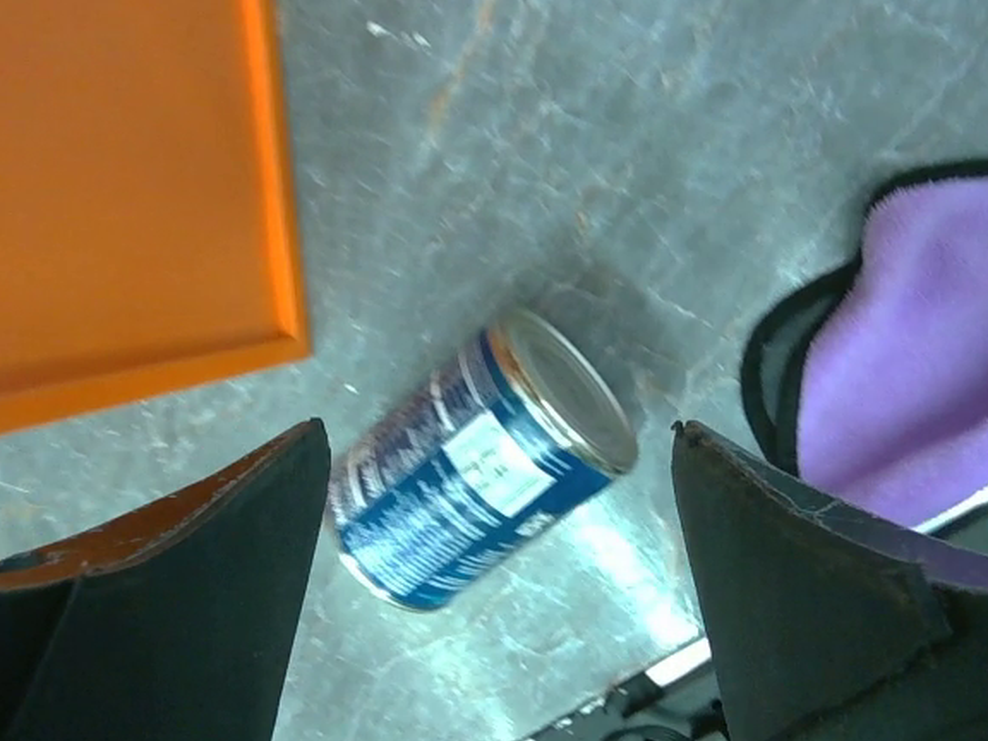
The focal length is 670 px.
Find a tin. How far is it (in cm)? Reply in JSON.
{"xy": [515, 431], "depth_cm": 24.0}
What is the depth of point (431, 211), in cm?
32.6
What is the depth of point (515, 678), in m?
0.353
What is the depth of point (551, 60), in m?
0.297
